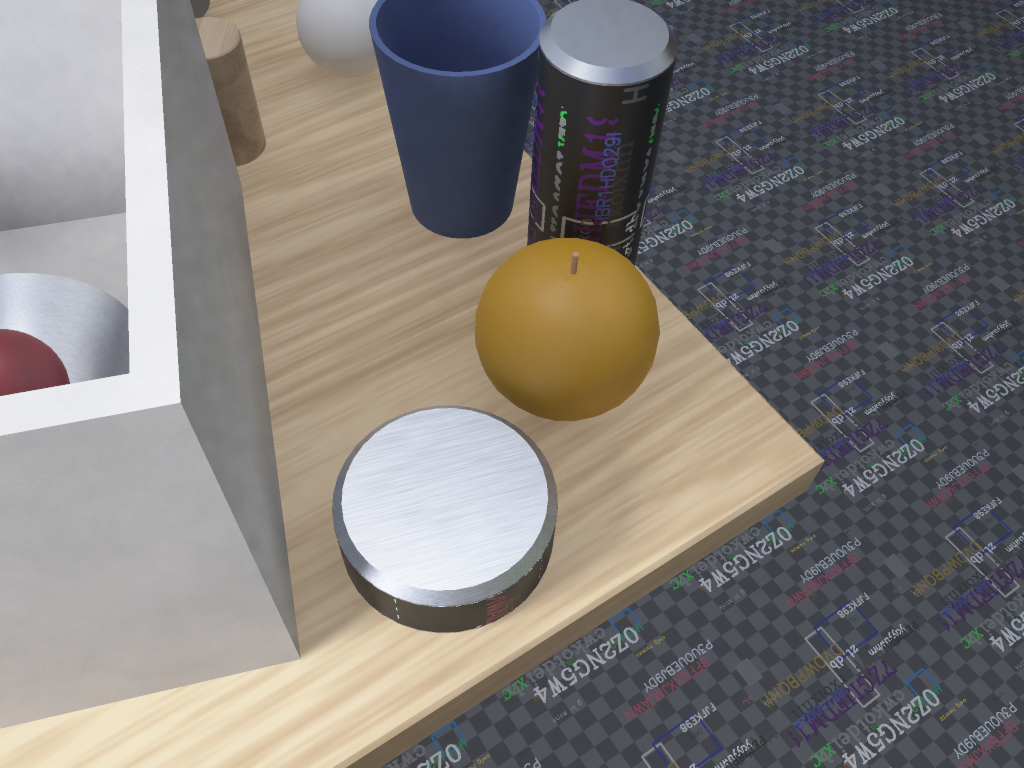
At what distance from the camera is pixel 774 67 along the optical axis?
1.79 metres

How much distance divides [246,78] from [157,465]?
0.30 meters

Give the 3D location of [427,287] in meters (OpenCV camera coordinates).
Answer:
(-0.041, -0.047, 0.453)

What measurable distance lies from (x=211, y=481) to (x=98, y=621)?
3.24 inches

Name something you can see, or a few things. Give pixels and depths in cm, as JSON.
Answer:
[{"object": "cup", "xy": [459, 111], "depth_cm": 39.7}]

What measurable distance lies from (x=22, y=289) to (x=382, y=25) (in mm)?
187

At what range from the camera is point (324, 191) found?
49.0 centimetres

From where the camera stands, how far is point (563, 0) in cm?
190.3

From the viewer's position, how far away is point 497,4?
42.8 centimetres

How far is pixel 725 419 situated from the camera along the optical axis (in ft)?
1.36

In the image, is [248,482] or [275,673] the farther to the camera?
[275,673]

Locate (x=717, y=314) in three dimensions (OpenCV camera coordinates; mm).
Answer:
(316, -107, 1431)

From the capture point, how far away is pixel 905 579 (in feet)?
3.89

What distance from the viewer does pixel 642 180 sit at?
39.0cm

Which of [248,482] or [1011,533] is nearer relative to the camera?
[248,482]

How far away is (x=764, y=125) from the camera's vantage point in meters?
1.69

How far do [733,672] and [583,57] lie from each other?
0.93 m

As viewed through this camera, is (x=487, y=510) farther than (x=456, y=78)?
No
